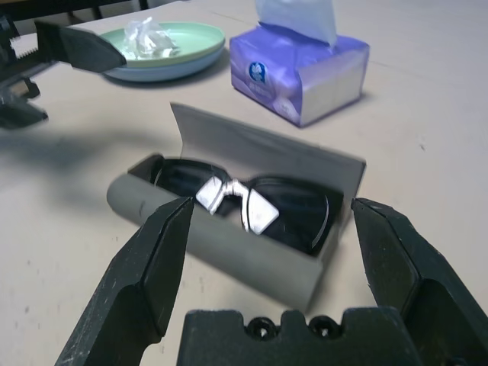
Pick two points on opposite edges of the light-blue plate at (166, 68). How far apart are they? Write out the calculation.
Real span ≈ 13.1 cm
Edges: (119, 79), (218, 58)
Span in pixels = √((218 - 119)² + (79 - 58)²) = 101 px
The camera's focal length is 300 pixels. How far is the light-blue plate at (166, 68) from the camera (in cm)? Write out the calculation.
Distance from the camera = focal length · real span / span in pixels = 300 · 13.1 / 101 = 38.9 cm
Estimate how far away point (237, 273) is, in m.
0.176
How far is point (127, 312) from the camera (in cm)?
7.4
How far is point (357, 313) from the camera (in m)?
0.061
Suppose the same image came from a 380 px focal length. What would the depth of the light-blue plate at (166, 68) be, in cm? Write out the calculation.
Distance from the camera = focal length · real span / span in pixels = 380 · 13.1 / 101 = 49.3 cm
